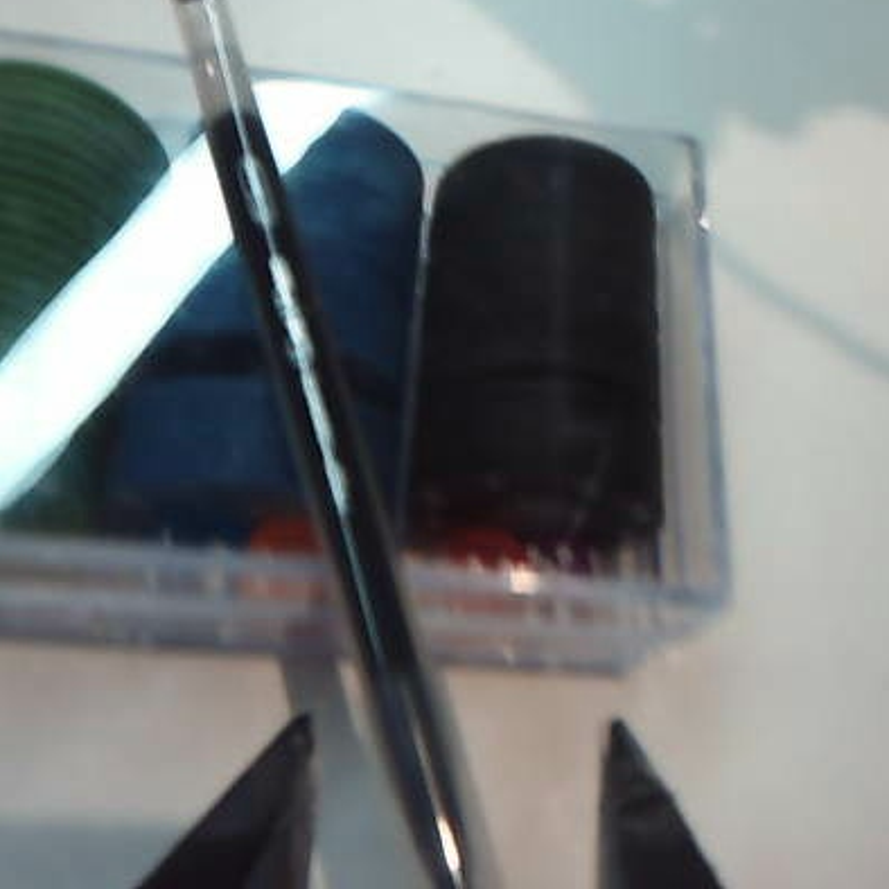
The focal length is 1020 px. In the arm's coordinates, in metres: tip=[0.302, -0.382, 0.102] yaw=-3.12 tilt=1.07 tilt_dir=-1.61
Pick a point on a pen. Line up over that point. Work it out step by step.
Pen: pixel (407, 702)
Spot straight below the gripper: (452, 788)
Gap right in the picture: about -0.006 m
Gap up in the picture: about 0.008 m
Picture right, in the arm's axes = (cos(yaw), sin(yaw)) = (cos(-3.12), sin(-3.12)) = (-1.000, -0.022)
Picture up, in the arm's axes = (-sin(yaw), cos(yaw)) = (0.022, -1.000)
Move = gap right * picture right + gap up * picture up = -0.006 * (-1.000, -0.022) + 0.008 * (0.022, -1.000) = (0.006, -0.008) m
New position = tip + move = (0.302, -0.382) + (0.006, -0.008) = (0.308, -0.390) m
Length of the move = sqrt(0.006^2 + (-0.008)^2) = 0.010 m
Already lined up (within 0.02 m)? 0.010 < 0.02, so yes
